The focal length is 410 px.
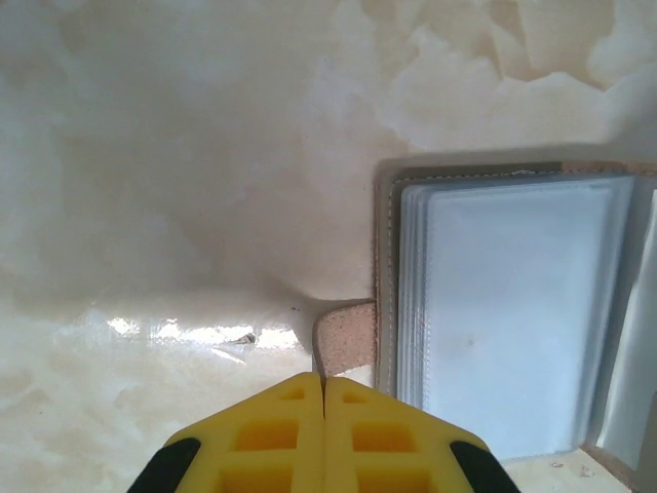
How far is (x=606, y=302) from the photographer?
0.410ft

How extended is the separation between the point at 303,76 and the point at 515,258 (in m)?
0.079

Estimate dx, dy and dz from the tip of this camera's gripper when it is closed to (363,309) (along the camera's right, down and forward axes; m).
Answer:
(0.013, -0.015, 0.035)

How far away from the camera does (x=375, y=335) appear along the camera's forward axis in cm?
13.1

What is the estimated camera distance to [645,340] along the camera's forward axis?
4.66 inches

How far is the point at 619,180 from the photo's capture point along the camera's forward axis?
4.50 inches

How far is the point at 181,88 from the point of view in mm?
104

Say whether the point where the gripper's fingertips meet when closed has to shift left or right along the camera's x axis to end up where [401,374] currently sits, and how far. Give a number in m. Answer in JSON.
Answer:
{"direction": "right", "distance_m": 0.025}

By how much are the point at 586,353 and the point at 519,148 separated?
0.070m

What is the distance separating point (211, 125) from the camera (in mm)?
108

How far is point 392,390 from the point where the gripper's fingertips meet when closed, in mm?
46

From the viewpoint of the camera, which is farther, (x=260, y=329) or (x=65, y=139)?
(x=260, y=329)

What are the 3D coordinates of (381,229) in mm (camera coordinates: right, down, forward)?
(18, -6, 123)

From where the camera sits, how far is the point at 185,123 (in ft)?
0.351

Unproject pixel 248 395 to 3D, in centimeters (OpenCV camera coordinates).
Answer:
(-2.4, 4.7, 13.1)

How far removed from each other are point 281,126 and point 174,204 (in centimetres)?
3.7

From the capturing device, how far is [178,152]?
0.356 ft

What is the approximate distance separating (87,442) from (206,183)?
0.300ft

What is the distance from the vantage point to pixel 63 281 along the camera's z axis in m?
0.113

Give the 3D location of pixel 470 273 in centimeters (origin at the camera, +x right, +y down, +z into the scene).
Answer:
(4.3, 0.7, 11.7)

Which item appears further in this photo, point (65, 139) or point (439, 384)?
point (439, 384)

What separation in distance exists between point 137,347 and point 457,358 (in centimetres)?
9.8

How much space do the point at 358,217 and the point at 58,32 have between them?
0.295ft

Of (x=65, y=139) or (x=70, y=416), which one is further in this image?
(x=70, y=416)

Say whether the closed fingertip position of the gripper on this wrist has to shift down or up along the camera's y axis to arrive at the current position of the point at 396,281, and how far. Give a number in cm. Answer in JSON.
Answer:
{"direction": "up", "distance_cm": 2.4}
